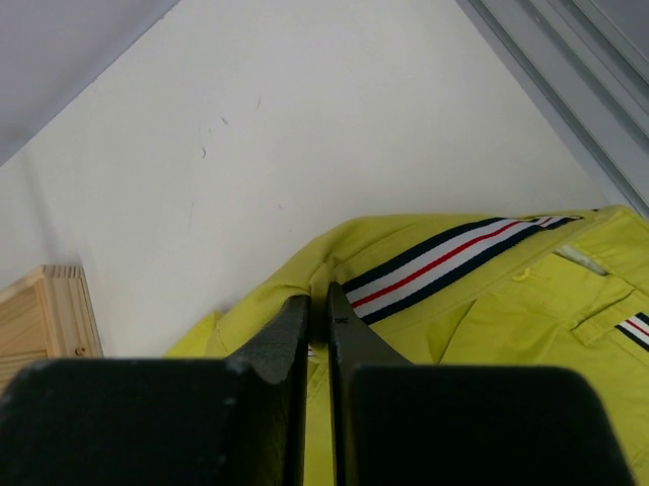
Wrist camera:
1. What's the range from the camera to pixel 360,266?
0.187 meters
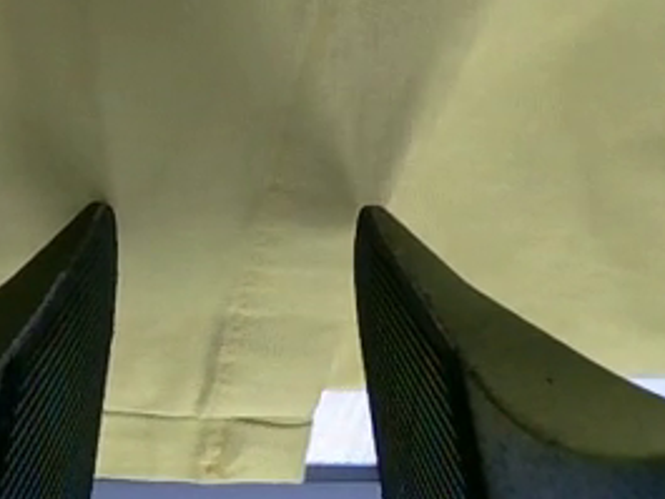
2. What's the range from the camera to pixel 578,252?
0.200 meters
